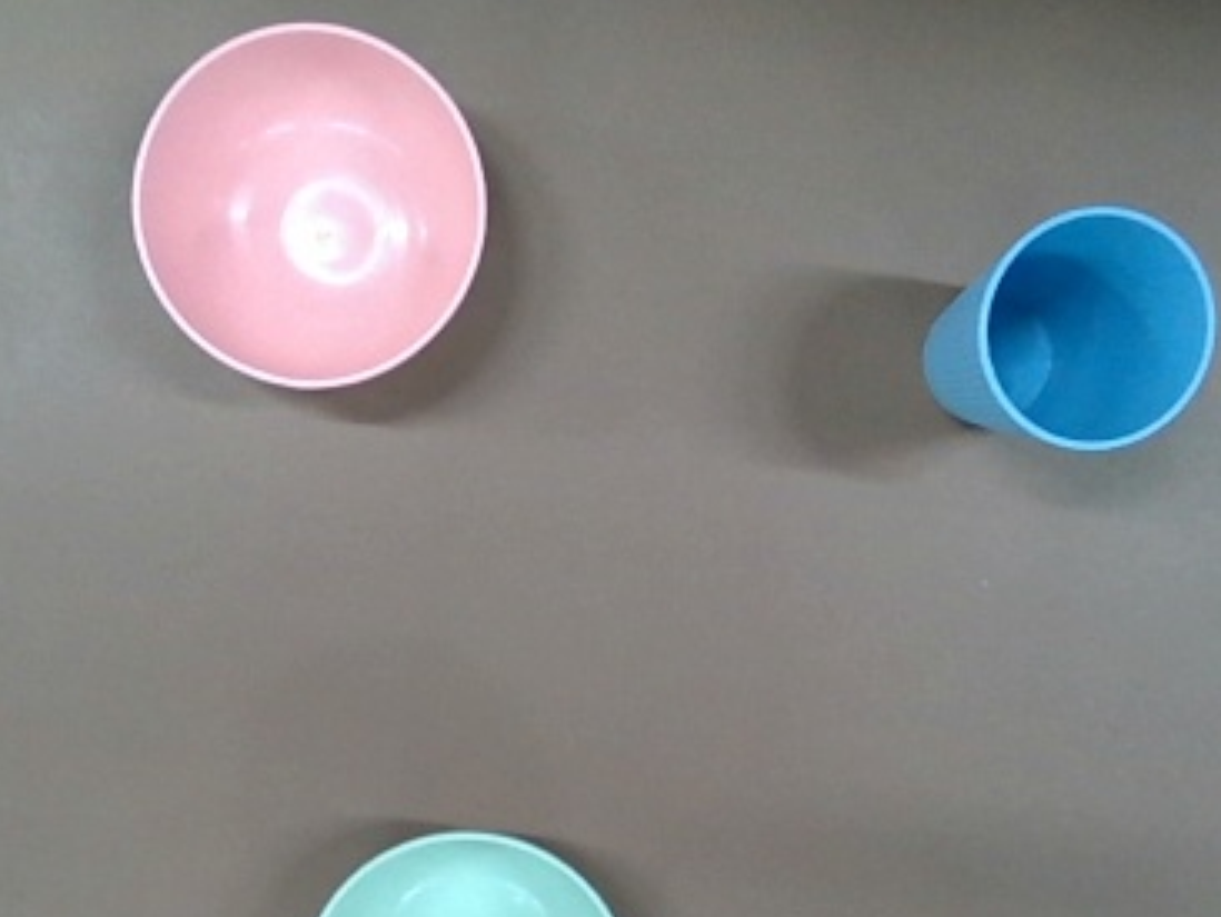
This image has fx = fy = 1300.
Measured across, the pink bowl comes to 13.7 cm.
The estimated distance from the blue cup located at (1082, 338) to the pink bowl located at (311, 178) is 32.4 cm.
